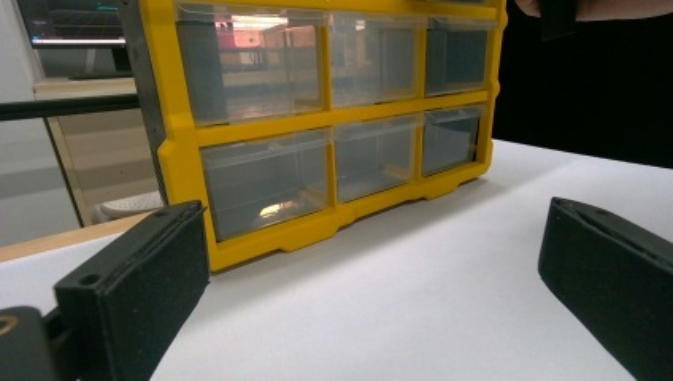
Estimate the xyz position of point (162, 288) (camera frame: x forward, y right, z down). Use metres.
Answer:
(0.071, -0.036, 0.020)

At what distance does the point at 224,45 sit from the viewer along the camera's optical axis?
0.812 ft

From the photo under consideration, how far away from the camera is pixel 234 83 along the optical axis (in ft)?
0.851

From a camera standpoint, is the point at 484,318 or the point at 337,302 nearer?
the point at 484,318

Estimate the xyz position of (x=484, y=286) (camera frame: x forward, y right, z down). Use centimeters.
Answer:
(25.9, 11.2, 7.2)

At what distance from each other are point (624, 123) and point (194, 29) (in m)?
1.166

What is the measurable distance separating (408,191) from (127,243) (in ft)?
1.146

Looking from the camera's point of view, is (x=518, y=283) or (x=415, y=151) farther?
(x=415, y=151)

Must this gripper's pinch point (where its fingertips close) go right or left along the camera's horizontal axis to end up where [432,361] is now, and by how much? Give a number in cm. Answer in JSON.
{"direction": "right", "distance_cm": 4.6}

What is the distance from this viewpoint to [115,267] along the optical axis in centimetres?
6.1

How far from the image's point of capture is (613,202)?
38.6 centimetres

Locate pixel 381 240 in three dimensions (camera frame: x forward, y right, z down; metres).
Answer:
(0.330, 0.043, 0.048)

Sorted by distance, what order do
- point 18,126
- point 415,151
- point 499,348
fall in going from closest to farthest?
point 499,348, point 415,151, point 18,126

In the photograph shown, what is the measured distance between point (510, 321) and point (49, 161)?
4.603 ft

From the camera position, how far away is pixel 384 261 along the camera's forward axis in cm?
29.7

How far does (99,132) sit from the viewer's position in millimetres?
1173

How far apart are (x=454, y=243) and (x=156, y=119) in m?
0.273

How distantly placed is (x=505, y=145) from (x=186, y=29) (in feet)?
1.904

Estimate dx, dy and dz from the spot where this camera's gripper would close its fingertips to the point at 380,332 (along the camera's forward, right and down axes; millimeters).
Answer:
(108, 18, 84)

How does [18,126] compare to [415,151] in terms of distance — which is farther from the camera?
[18,126]

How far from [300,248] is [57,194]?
1243mm

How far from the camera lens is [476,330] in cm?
21.8

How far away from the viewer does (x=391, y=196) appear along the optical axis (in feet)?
1.258

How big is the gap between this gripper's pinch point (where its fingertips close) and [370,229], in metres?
0.244

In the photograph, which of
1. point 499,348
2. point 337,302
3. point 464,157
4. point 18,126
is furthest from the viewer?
point 18,126

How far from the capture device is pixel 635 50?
90.4 centimetres

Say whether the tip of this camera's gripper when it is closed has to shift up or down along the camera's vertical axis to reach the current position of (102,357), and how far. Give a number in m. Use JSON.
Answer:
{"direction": "down", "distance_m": 0.020}
